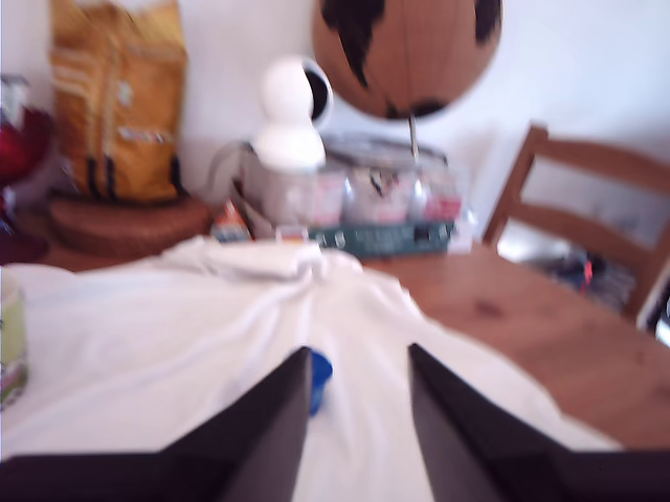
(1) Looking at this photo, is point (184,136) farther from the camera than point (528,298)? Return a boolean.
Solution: True
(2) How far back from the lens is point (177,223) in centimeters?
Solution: 62.4 centimeters
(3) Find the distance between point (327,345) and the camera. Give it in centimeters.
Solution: 43.9 centimeters
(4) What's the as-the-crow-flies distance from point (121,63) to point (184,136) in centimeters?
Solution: 17.6 centimeters
